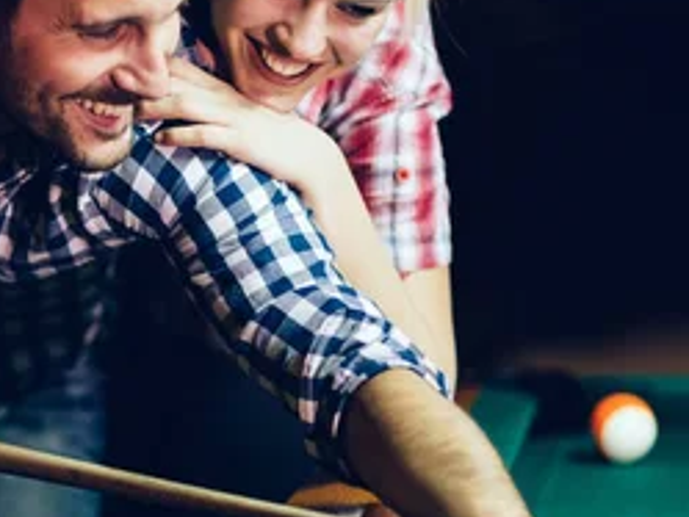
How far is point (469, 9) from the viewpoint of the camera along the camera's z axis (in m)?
7.42

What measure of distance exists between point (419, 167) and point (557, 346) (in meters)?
3.73

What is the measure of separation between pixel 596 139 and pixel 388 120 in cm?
485

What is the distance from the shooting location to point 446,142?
7.04 meters

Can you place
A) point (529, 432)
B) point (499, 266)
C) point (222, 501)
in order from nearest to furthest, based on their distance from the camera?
point (222, 501)
point (529, 432)
point (499, 266)

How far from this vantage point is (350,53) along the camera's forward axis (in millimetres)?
2343

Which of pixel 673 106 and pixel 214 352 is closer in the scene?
pixel 214 352

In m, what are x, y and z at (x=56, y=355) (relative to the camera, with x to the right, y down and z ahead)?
(-0.32, 0.11, 2.52)

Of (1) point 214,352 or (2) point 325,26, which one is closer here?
(2) point 325,26

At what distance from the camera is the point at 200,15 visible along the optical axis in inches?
95.7

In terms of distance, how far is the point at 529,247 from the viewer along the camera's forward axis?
7115mm

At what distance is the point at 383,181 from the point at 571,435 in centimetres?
36

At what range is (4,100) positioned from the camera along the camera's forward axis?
2.19 metres

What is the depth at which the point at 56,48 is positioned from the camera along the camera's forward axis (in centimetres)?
212

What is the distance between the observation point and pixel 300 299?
2.10 meters

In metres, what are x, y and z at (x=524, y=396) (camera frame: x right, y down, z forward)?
(0.21, 0.16, 2.69)

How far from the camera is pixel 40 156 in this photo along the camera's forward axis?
224 cm

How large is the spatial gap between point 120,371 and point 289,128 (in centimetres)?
72

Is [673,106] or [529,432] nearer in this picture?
[529,432]

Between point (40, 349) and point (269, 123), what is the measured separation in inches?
17.2

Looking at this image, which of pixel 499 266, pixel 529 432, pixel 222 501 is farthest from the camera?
pixel 499 266

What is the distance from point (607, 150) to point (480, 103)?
1.63ft

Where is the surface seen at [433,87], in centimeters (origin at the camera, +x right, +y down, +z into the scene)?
(10, -20, 267)
